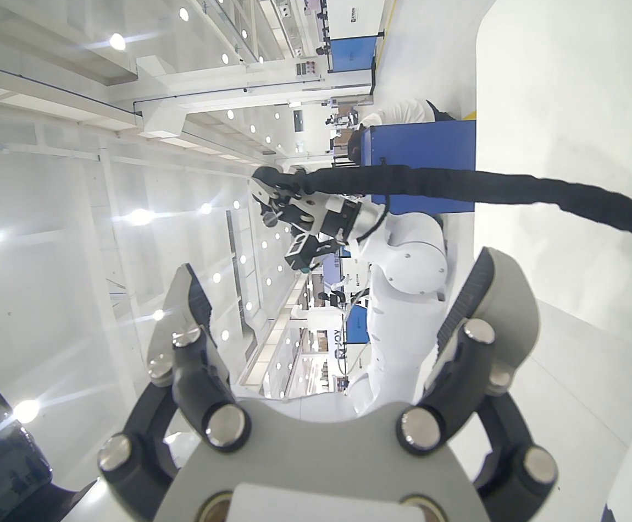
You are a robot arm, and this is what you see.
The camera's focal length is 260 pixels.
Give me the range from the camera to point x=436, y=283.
Around 34cm.
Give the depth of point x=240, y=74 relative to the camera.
Around 470cm.
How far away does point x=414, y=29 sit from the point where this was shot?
Around 284cm.
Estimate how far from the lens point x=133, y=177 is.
Around 500cm.
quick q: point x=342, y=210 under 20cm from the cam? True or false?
False.
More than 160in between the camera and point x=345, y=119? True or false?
True.
